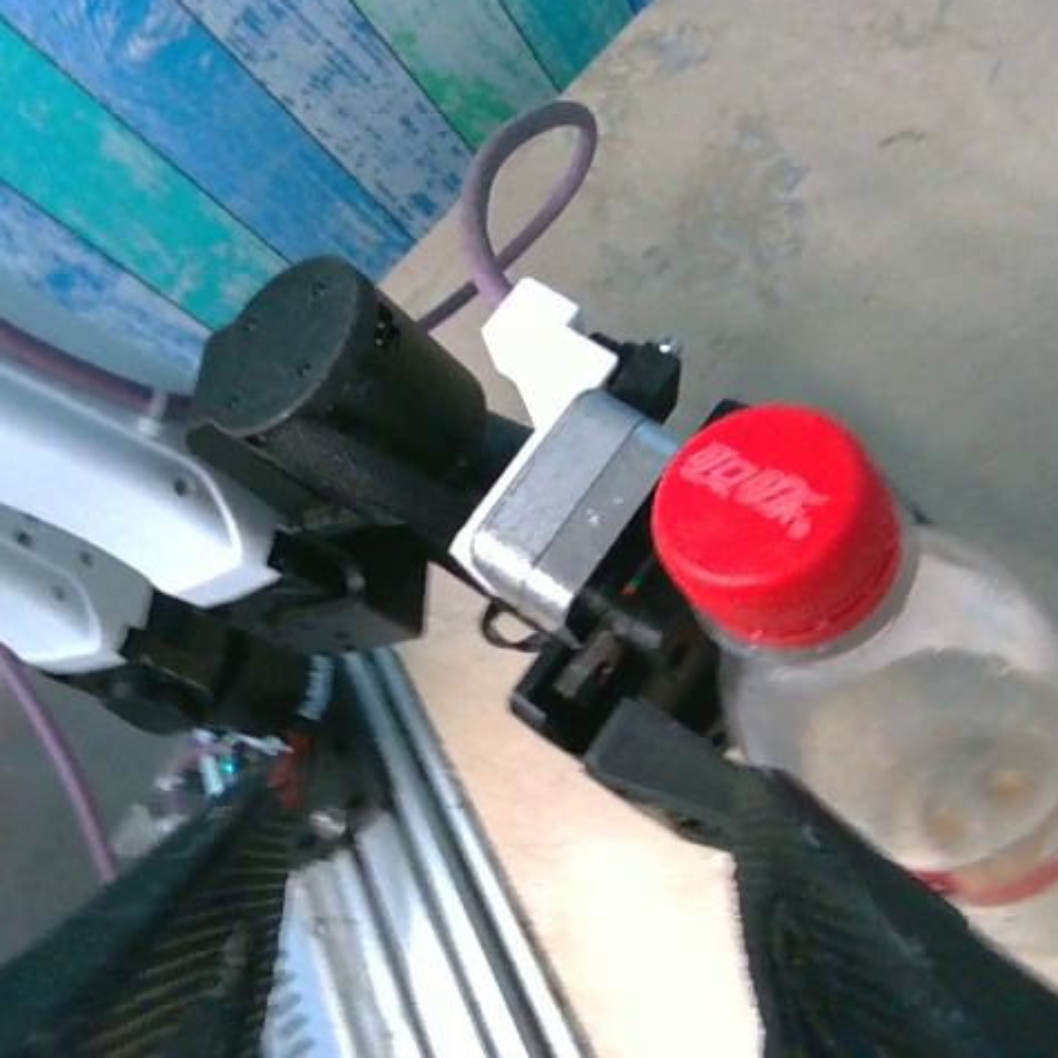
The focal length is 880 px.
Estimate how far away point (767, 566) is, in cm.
10.8
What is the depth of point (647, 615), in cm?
16.7
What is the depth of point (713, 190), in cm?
48.9
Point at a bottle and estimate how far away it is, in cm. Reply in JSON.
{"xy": [934, 736], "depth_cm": 15.2}
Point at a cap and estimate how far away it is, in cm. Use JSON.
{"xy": [774, 524], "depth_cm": 10.9}
